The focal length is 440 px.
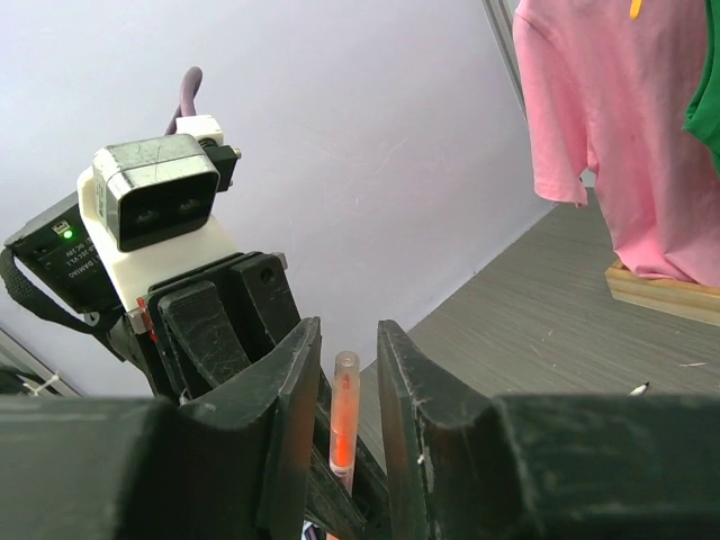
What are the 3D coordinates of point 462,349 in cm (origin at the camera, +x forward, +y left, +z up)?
(74.7, -18.4, -12.5)

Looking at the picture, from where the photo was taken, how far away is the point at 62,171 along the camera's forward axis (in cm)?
63.3

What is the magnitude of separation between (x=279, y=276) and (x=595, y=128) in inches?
17.82

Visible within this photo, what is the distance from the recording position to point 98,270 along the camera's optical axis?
0.747ft

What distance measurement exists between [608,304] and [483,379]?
21.8 cm

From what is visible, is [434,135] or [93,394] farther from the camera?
[434,135]

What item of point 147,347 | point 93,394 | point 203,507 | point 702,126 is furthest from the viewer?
point 93,394

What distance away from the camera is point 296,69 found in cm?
72.9

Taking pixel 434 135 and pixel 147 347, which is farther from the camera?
pixel 434 135

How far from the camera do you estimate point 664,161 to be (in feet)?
1.616

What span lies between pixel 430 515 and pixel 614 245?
25.30 inches

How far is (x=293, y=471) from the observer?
0.284 ft

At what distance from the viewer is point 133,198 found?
160mm

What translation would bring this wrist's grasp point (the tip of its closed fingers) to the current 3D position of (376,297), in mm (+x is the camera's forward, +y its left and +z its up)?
(745, -47, -27)

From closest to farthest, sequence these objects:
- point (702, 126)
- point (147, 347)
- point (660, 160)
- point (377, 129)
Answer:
point (147, 347), point (702, 126), point (660, 160), point (377, 129)

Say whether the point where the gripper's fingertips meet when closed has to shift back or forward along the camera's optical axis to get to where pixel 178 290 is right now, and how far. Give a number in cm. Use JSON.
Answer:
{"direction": "forward", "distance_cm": 3.6}

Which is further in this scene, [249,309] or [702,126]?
[702,126]

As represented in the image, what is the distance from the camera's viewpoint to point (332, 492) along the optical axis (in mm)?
166

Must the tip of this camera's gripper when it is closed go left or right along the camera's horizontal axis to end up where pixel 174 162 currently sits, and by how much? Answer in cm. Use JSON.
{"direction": "left", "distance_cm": 6.7}

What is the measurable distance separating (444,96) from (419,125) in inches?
3.08

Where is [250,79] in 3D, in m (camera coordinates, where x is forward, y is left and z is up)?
(0.703, 0.166, 0.313)

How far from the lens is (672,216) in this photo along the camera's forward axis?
1.755 feet

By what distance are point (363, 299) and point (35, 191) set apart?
22.35 inches

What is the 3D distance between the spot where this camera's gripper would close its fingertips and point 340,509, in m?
0.071

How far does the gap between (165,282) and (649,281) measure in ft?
2.028

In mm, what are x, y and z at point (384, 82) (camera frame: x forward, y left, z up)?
(793, -54, 347)

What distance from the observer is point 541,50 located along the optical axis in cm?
45.6
